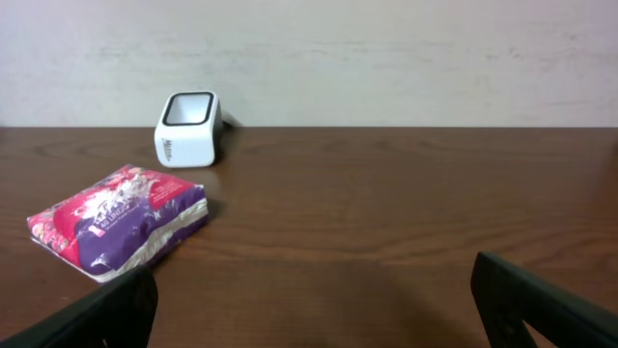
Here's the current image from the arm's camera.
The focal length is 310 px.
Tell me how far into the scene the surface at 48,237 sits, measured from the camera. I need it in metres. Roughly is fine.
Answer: Roughly 0.29 metres
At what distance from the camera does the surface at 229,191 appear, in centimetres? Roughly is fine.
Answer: Roughly 43 centimetres
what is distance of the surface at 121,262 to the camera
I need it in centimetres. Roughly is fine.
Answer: Roughly 28 centimetres
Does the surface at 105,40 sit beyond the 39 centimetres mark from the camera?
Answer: Yep
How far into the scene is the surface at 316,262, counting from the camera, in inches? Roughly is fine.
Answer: Roughly 13 inches
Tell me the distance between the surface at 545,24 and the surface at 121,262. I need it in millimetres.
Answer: Roughly 656 millimetres
